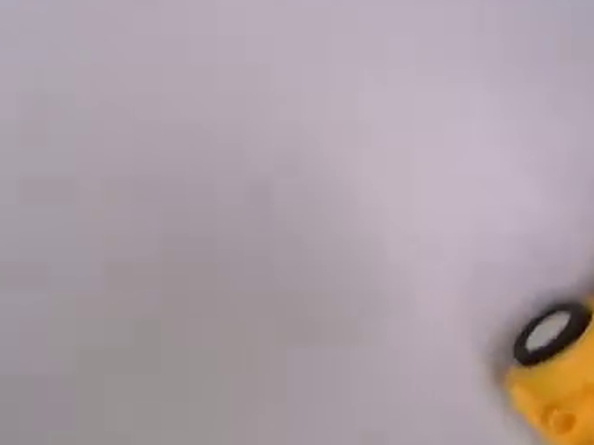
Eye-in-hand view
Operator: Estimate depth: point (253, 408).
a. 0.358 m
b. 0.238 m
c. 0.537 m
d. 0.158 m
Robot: b.
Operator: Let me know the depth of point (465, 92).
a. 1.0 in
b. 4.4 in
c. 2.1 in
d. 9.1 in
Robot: d.
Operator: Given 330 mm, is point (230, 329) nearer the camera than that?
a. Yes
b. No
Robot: a.
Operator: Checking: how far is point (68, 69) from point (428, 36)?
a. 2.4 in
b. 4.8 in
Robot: b.
